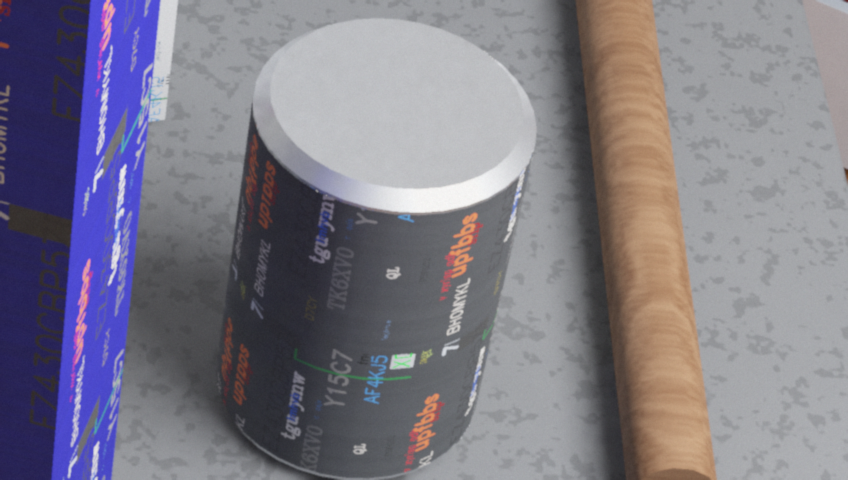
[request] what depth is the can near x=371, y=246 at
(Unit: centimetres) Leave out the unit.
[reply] 73.9
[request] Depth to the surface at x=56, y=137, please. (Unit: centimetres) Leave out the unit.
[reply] 57.1
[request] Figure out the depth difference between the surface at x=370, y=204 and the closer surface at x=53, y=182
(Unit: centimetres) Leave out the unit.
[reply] 15.1
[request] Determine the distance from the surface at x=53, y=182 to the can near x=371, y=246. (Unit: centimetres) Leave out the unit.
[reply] 17.2
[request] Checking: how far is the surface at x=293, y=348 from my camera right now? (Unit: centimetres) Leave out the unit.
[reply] 77.2
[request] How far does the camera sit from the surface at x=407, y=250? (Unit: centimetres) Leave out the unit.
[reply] 74.1
